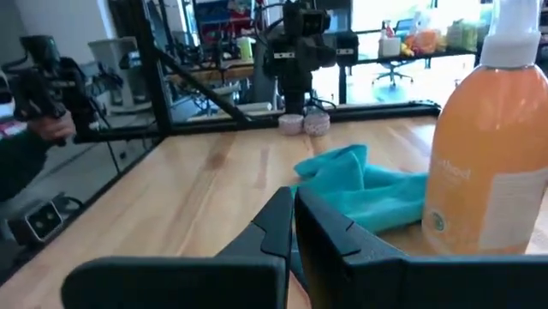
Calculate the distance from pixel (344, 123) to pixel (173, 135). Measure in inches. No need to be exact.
About 19in

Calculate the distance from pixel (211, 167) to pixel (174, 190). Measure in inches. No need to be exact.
About 4in

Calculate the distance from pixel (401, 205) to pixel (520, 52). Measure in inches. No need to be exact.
About 8in

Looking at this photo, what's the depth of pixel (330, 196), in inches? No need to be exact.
About 15in

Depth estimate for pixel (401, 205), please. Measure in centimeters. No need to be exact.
About 34cm

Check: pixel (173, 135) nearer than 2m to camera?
Yes

